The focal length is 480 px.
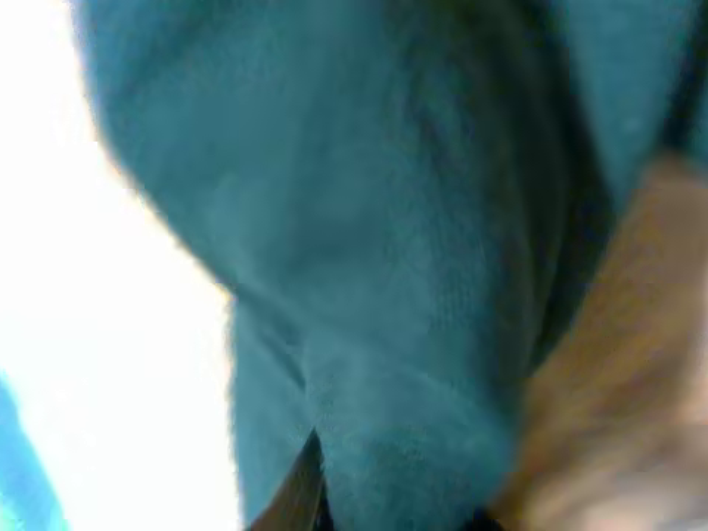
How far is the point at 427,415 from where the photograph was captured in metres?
0.092

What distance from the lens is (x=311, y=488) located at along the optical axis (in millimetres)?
63

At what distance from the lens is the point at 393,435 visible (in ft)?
0.264

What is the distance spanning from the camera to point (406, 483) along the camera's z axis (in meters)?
0.065

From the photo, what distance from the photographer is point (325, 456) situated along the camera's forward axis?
0.237 ft
